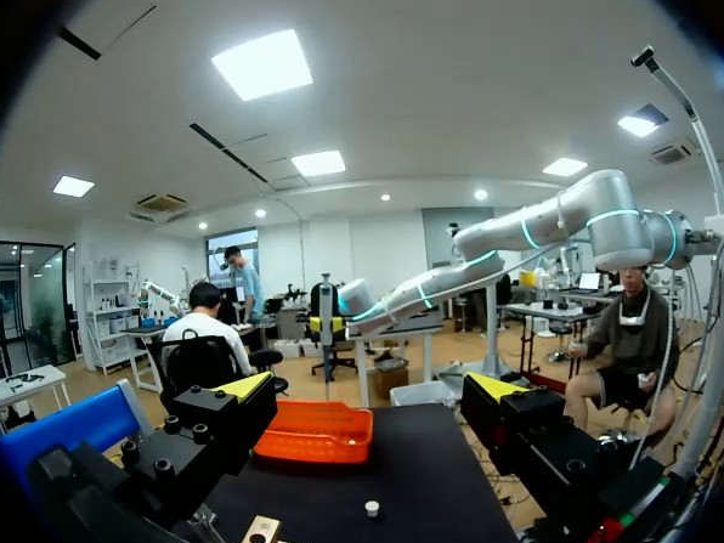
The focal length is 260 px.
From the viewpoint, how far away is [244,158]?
8.484 ft

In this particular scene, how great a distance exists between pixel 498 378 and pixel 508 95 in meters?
2.620

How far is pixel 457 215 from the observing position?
17.479 ft

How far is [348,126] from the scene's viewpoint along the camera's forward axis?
2.315m

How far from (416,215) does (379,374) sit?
3910mm

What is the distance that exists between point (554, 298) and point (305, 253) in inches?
191.26

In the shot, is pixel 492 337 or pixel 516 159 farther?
pixel 516 159

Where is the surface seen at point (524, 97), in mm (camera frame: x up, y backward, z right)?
(1628, -1617, 1474)

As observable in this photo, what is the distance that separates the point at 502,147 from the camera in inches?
105.55

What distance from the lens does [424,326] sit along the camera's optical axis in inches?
73.47

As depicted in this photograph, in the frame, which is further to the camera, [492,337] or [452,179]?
[452,179]

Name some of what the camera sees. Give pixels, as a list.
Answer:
- orange bin (315, 431)

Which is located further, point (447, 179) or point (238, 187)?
point (447, 179)

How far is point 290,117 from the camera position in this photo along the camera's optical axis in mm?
2003

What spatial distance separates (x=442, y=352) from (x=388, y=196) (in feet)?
9.092

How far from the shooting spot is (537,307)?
203.3 centimetres

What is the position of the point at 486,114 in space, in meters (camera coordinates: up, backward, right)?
(1.596, -2.026, 1.236)

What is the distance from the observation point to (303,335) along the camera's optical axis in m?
4.033
